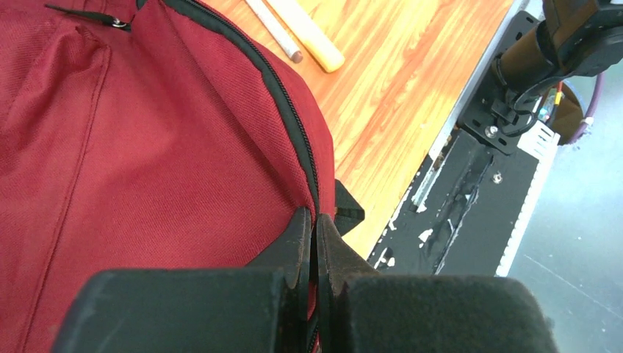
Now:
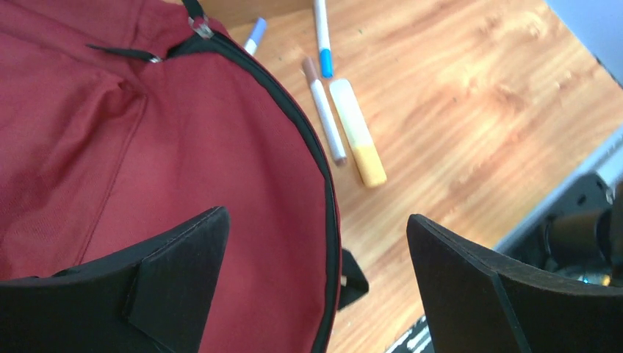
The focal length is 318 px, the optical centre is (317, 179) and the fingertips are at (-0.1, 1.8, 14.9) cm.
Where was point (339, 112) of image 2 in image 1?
[280, 14]
